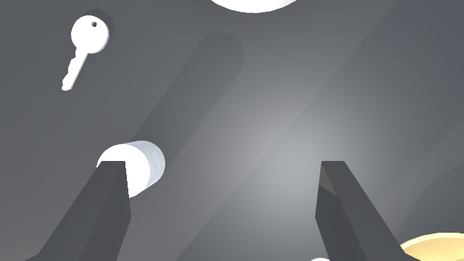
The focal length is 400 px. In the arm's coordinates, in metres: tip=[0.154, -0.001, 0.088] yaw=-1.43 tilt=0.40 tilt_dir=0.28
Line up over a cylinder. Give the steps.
Cylinder: pixel (138, 163)
Spot straight below the gripper: (237, 151)
Offset right in the image ≈ -0.059 m
Offset up in the image ≈ -0.004 m
Image right, in the arm's axes = (cos(yaw), sin(yaw)) = (cos(-1.43), sin(-1.43)) = (0.140, -0.990)
Image up, in the arm's axes = (-sin(yaw), cos(yaw)) = (0.990, 0.140)
Move = offset right × image right + offset up × image up = -0.059 × (0.140, -0.990) + (-0.004) × (0.990, 0.140) = (-0.012, 0.058) m
Goal = tip + move = (0.154, -0.001) + (-0.012, 0.058) = (0.142, 0.057) m
Distance to move = √((-0.012)² + 0.058²) = 0.059 m
Lined up before the move (within 0.02 m)? 0.059 ≥ 0.02, so no
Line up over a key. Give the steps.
Key: pixel (85, 45)
Spot straight below the gripper: (237, 151)
Offset right in the image ≈ -0.109 m
Offset up in the image ≈ 0.076 m
Image right, in the arm's axes = (cos(yaw), sin(yaw)) = (cos(-1.43), sin(-1.43)) = (0.140, -0.990)
Image up, in the arm's axes = (-sin(yaw), cos(yaw)) = (0.990, 0.140)
Move = offset right × image right + offset up × image up = -0.109 × (0.140, -0.990) + 0.076 × (0.990, 0.140) = (0.060, 0.119) m
Goal = tip + move = (0.154, -0.001) + (0.060, 0.119) = (0.214, 0.118) m
Distance to move = √(0.060² + 0.119²) = 0.133 m
Lined up before the move (within 0.02 m)? 0.133 ≥ 0.02, so no
